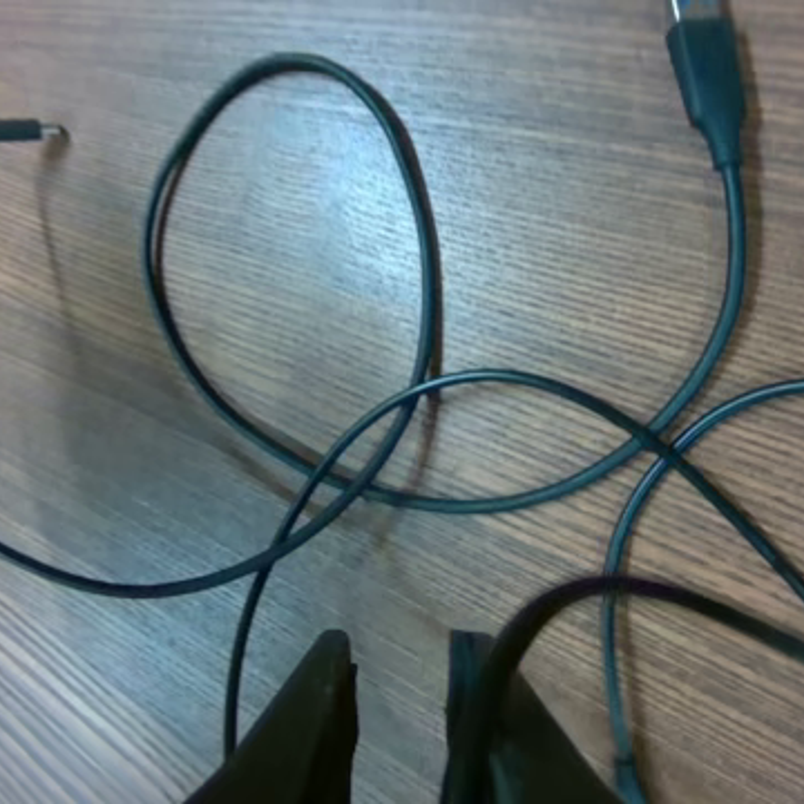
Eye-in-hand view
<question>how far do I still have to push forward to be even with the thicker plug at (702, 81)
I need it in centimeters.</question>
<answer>The thicker plug at (702, 81): 11.7 cm.</answer>
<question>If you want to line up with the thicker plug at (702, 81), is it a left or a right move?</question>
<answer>That's right.</answer>
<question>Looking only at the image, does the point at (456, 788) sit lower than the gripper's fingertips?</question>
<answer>Yes.</answer>
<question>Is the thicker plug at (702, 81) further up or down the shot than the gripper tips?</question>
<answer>The thicker plug at (702, 81) is further up in the shot.</answer>
